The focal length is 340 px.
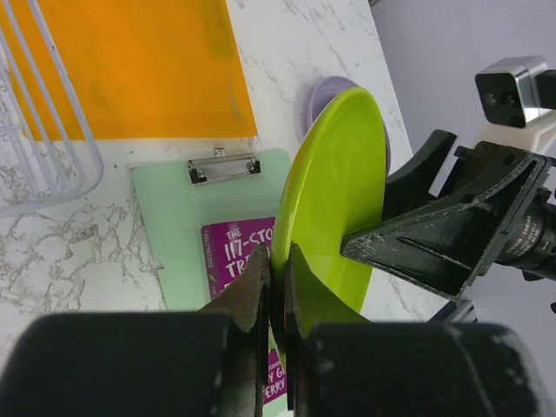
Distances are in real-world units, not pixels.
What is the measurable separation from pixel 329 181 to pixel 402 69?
69.2 cm

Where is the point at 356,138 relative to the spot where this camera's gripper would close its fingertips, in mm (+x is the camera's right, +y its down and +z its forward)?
(44, -59, 45)

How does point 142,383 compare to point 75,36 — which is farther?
point 75,36

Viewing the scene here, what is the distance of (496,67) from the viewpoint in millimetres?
239

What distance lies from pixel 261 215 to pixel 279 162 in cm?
8.4

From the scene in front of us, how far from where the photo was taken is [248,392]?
0.059 meters

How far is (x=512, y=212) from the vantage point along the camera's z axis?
0.658ft

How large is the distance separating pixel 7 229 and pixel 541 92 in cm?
40.0

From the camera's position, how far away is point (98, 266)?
303mm

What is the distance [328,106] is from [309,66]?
447 mm

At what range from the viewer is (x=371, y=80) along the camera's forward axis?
2.183ft

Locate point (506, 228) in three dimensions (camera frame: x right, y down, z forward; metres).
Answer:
(0.135, 0.012, 0.204)

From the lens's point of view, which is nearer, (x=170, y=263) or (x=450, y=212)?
(x=450, y=212)

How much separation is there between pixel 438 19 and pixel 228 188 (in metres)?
0.608

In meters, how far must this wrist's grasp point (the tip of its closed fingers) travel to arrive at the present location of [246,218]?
0.267

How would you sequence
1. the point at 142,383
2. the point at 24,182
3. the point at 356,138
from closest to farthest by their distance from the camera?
the point at 142,383, the point at 356,138, the point at 24,182

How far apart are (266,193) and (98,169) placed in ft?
0.641

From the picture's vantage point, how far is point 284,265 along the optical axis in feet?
0.375

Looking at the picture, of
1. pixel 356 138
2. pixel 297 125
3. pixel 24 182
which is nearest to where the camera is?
pixel 356 138

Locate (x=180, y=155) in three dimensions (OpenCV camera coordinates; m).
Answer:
(-0.113, -0.059, 0.375)

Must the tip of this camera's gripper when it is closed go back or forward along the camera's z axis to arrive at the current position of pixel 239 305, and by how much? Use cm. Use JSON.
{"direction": "back", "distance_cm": 6.7}

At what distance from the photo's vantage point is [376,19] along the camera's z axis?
2.578 feet

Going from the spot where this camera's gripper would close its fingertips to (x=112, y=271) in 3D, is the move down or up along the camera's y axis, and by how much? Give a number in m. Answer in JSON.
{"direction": "down", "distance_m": 0.038}

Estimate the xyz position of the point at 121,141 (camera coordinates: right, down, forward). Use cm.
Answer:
(-16.1, -6.8, 33.7)

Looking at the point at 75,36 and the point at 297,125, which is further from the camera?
the point at 297,125

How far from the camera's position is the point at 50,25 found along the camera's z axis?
31.3cm

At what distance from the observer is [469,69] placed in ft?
2.212
